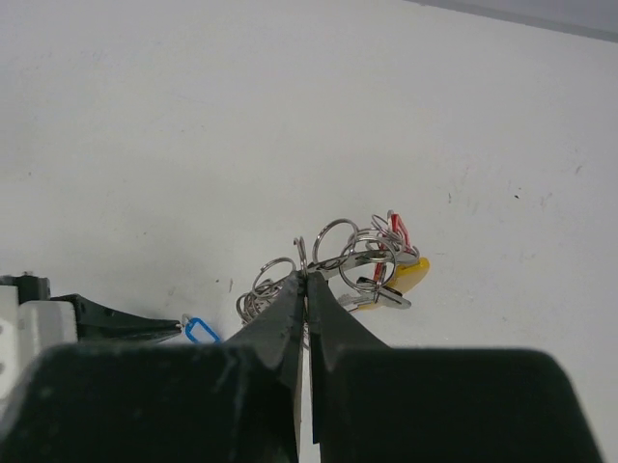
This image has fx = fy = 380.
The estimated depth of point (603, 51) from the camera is 477 mm.
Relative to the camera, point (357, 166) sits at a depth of 451 mm.
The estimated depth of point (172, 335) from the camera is 344 mm.
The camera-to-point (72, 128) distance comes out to 510 mm.
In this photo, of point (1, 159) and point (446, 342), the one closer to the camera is point (446, 342).
